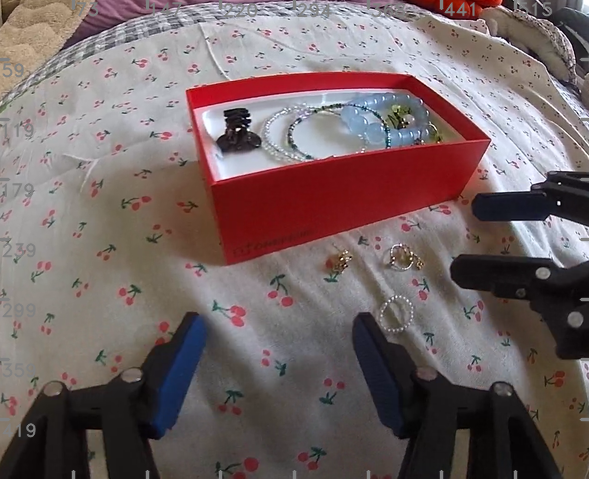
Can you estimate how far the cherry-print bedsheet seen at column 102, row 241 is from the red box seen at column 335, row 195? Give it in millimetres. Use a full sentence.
The red box seen at column 335, row 195 and the cherry-print bedsheet seen at column 102, row 241 are 132 mm apart.
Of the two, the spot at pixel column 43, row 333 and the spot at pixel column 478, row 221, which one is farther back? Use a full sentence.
Of the spot at pixel column 43, row 333 and the spot at pixel column 478, row 221, the one sitting further away is the spot at pixel column 478, row 221.
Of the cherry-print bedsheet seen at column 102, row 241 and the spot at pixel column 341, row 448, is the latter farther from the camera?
no
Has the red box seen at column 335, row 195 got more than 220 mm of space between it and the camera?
no
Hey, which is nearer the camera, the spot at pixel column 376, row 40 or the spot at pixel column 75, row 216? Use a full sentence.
Between the spot at pixel column 376, row 40 and the spot at pixel column 75, row 216, the lens is nearest to the spot at pixel column 75, row 216.
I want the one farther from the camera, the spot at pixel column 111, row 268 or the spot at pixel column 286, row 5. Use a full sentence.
For the spot at pixel column 111, row 268 versus the spot at pixel column 286, row 5, the deeper object is the spot at pixel column 286, row 5.
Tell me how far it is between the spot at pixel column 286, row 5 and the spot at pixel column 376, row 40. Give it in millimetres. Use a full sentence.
As the crow flies, the spot at pixel column 286, row 5 to the spot at pixel column 376, row 40 is 179 mm.
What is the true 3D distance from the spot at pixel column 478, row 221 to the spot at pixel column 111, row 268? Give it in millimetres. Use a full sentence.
A string stretched from the spot at pixel column 478, row 221 to the spot at pixel column 111, row 268 would measure 240 mm.
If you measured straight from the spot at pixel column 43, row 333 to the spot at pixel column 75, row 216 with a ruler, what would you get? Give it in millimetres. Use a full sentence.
distance from the spot at pixel column 43, row 333 to the spot at pixel column 75, row 216 is roughly 81 mm
